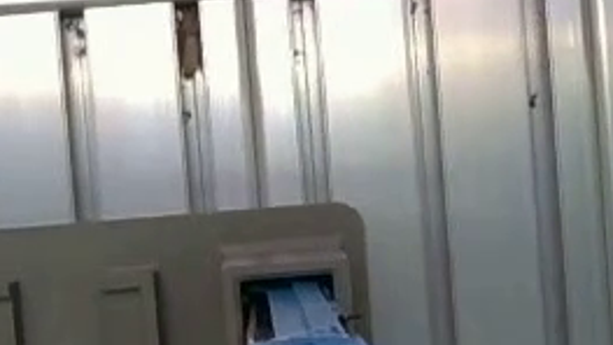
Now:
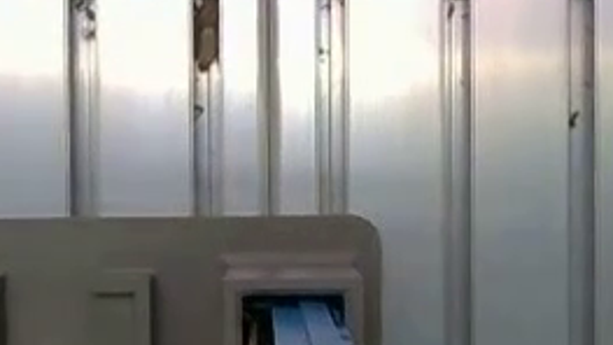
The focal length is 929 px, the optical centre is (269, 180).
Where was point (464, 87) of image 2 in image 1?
[430, 77]
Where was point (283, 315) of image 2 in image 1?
[278, 296]
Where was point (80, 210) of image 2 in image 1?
[84, 216]
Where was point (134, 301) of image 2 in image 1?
[140, 295]
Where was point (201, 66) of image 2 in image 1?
[186, 74]
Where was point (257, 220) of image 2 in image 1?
[248, 213]
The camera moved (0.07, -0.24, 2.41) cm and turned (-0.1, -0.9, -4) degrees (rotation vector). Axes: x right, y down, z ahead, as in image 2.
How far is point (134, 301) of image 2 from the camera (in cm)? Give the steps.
Same point in image 1: (140, 295)
Lens distortion: small
Corrected for the turn = (140, 295) rotated by (0.1, 0.9, 4) degrees = (147, 284)
Shift in y = 284 - 301 = -17 px
Pixels from centre = 284 - 180 = 104 px
Depth = (focal length * move down - pixels from centre * move ahead) / shift = (929 * (-0.24) - 104 * 2.41) / (-17) = (-222.96 - 250.64) / (-17) = -473.6 / (-17) = 27.9 cm
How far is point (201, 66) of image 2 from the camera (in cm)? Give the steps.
Same point in image 1: (186, 74)
Lens distortion: small
Corrected for the turn = (186, 74) rotated by (0.1, 0.9, 4) degrees = (208, 67)
Shift in x = 208 - 201 = 7 px, too small to triangulate
Depth by eye ≈ 30.1 cm
